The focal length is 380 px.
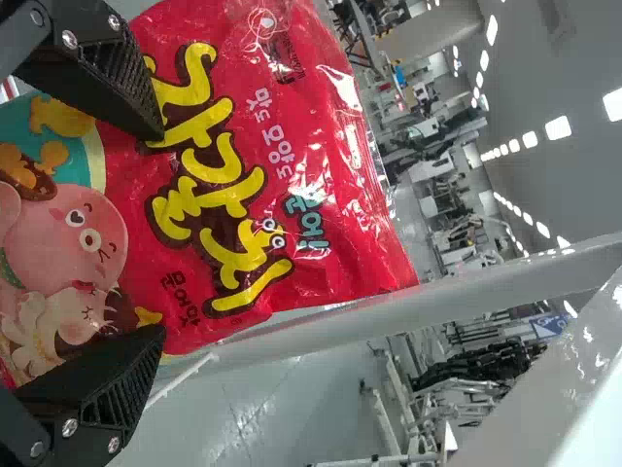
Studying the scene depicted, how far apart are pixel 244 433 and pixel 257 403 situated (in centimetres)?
16.7

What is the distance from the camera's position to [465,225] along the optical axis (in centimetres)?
611.3

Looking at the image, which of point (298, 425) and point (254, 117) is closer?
point (254, 117)

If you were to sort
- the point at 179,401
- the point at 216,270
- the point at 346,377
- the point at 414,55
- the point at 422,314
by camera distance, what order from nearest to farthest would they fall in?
1. the point at 216,270
2. the point at 422,314
3. the point at 179,401
4. the point at 346,377
5. the point at 414,55

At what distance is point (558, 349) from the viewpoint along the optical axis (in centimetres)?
8.6

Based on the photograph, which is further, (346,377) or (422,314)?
(346,377)

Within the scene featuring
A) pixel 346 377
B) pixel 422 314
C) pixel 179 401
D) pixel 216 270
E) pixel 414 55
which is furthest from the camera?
pixel 414 55

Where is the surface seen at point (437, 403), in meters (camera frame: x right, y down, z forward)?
(1.158, 1.630, 3.599)

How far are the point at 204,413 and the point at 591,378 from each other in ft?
5.526

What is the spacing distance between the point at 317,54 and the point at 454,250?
652.0 centimetres

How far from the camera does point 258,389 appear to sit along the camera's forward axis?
185.8 cm

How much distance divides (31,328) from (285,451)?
198.1cm

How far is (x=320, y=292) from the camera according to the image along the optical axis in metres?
0.147

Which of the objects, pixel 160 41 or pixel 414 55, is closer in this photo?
pixel 160 41

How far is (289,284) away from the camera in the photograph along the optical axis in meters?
0.145

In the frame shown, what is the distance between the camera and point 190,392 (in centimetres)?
150.9

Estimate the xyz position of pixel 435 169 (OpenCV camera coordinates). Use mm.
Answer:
(1867, -954, 5930)

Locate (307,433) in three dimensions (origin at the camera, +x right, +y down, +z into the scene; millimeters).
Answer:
(-42, 1093, 2054)

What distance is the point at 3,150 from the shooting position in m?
0.147

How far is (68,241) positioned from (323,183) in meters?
0.102

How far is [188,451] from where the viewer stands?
1384 mm

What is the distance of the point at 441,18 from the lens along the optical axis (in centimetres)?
535.1

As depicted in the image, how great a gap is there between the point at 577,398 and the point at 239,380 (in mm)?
1878
